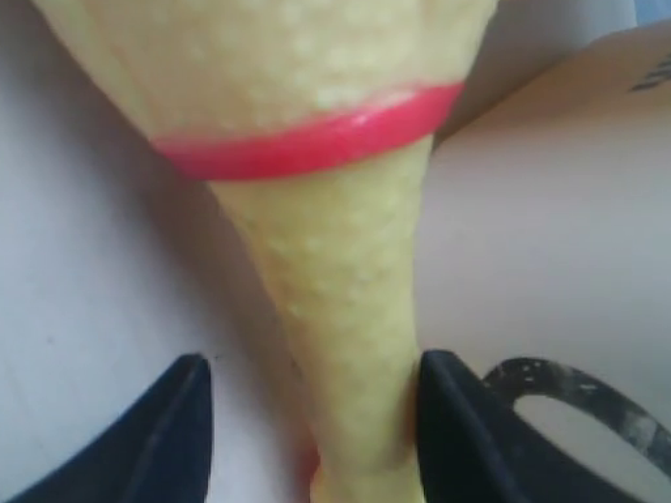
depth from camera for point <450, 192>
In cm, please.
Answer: 16.4
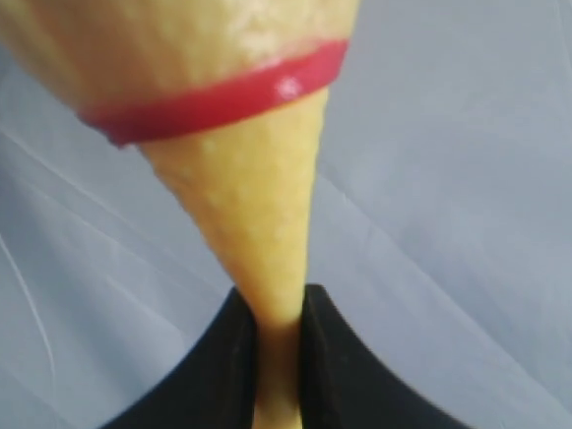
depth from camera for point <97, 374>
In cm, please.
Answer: 63.4
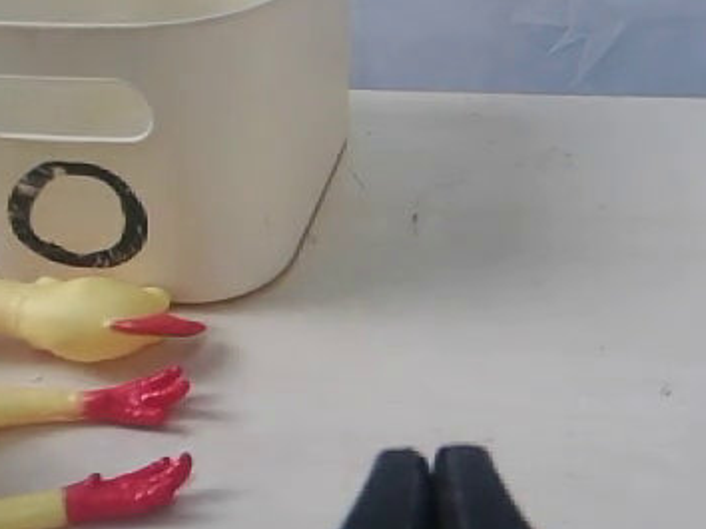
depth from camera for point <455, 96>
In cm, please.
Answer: 68.3
